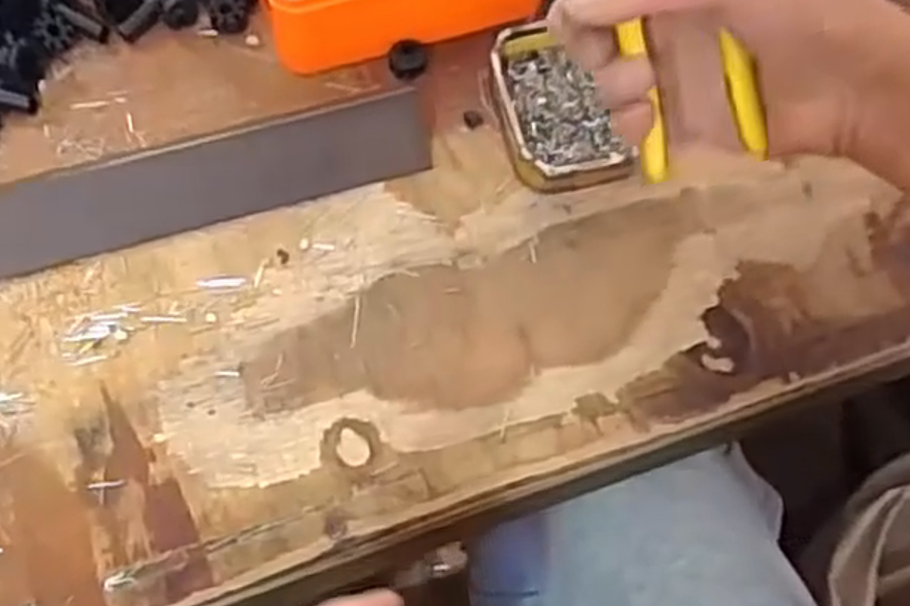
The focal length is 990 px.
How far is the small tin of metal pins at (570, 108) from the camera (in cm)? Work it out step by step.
Opposite edges: (526, 24), (581, 189)
Physical size ≈ 8.5 cm
Size in the image = √((581 − 526)² + (189 − 24)²) = 174 px
Depth = focal length × physical size ÷ size in the image = 990 × 8.5 ÷ 174 = 48.4 cm
